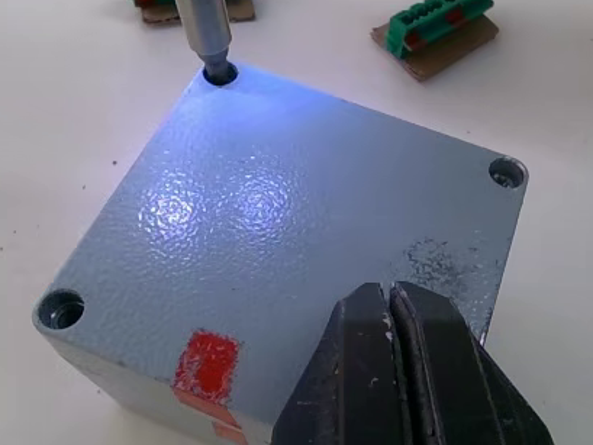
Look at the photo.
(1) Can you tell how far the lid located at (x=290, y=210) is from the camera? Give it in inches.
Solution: 4.4
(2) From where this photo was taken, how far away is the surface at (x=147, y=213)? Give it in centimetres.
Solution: 11.1
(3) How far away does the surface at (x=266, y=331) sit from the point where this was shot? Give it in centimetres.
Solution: 10.0
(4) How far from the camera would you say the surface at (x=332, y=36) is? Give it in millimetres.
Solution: 217
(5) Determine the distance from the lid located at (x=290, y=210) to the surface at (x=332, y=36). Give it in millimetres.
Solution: 124
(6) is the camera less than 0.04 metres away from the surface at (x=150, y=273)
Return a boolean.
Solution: false
